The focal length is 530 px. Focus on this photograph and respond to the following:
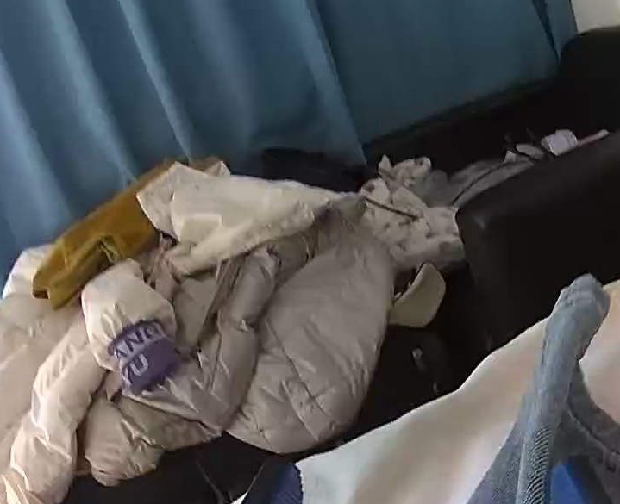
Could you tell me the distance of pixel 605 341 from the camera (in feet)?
0.85

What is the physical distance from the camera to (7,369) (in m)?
0.78

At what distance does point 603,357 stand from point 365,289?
0.48m

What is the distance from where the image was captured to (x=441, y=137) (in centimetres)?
118.8

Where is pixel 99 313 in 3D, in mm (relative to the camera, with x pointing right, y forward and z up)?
(-293, 689, -74)

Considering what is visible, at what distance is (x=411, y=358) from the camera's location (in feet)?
2.38

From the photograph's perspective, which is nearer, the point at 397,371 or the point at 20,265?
the point at 397,371

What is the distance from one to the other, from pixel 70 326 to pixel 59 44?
2.045 feet

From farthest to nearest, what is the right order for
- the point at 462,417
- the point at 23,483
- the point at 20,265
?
the point at 20,265 > the point at 23,483 > the point at 462,417

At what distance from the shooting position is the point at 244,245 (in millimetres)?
709

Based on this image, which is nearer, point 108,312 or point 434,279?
point 108,312

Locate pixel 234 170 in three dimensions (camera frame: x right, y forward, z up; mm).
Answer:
(-172, 1165, 183)

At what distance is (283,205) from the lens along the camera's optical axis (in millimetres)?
714

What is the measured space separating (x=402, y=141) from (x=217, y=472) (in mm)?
814

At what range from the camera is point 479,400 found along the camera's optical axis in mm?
262

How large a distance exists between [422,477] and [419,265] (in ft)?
1.83

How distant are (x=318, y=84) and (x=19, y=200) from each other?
72.1 cm

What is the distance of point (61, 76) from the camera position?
1.05 meters

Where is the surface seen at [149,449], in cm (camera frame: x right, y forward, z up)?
(-23.0, 67.0, -25.8)

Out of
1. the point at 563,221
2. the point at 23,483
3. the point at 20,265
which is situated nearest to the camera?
the point at 563,221

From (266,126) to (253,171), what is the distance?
0.343 feet

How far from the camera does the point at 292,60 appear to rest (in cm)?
112.3

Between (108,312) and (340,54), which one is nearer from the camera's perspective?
(108,312)
